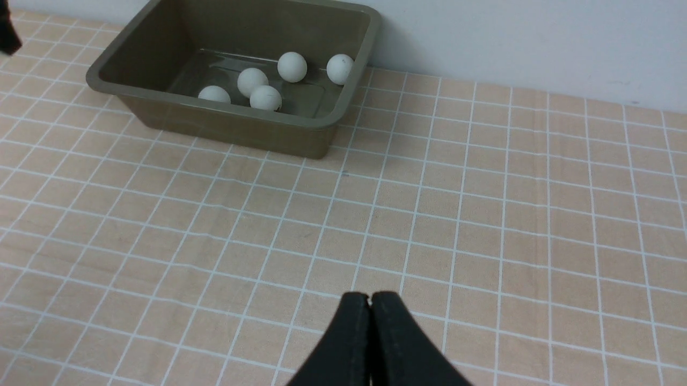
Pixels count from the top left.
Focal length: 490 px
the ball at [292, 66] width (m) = 0.039
